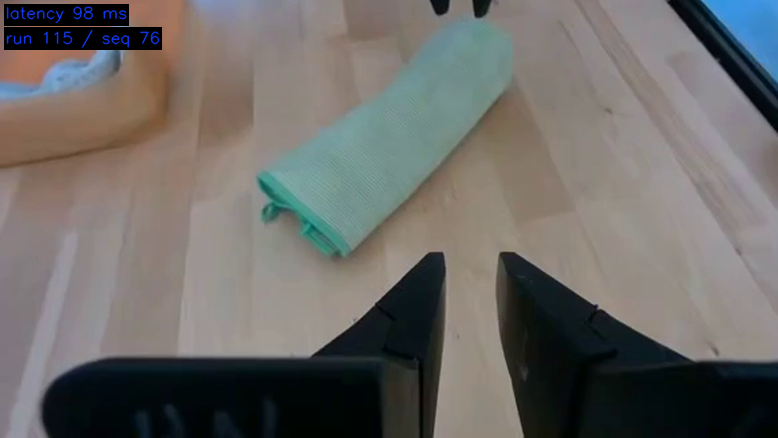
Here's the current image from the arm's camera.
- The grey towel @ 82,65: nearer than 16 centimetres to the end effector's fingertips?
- No.
